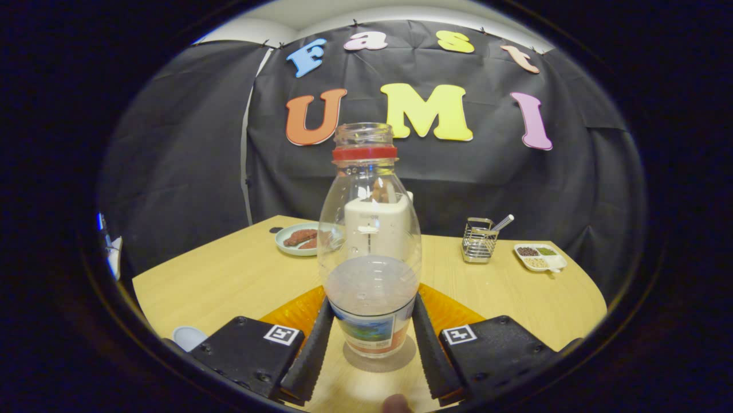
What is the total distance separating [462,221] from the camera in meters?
0.623

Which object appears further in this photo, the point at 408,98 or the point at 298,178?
the point at 298,178

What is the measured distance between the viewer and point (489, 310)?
0.237 meters

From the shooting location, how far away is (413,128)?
2.011ft

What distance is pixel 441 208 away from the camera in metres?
0.635

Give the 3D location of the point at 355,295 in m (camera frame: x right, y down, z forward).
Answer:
(-0.009, 0.050, 0.092)

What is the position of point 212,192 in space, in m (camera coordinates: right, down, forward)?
(-0.857, -0.132, 0.732)

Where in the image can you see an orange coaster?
(452,316)

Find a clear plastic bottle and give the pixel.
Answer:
[372, 258]

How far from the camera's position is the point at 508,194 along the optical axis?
1.803 feet

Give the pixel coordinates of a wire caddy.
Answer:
(478,241)

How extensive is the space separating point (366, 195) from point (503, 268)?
1.431 ft

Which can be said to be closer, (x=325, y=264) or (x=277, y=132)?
(x=325, y=264)

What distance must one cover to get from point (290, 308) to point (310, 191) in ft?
2.493

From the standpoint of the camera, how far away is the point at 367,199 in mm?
88

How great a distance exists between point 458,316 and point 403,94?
2.622ft

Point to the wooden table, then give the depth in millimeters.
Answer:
(229, 275), 349 millimeters

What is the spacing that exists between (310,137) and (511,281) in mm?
929

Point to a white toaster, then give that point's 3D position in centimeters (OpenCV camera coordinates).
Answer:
(394,229), at (1.1, 0.9, 8.9)

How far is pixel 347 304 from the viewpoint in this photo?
95 mm

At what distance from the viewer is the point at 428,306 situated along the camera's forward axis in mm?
103

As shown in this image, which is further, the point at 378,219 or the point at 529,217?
the point at 529,217

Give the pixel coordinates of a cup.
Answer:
[188, 337]
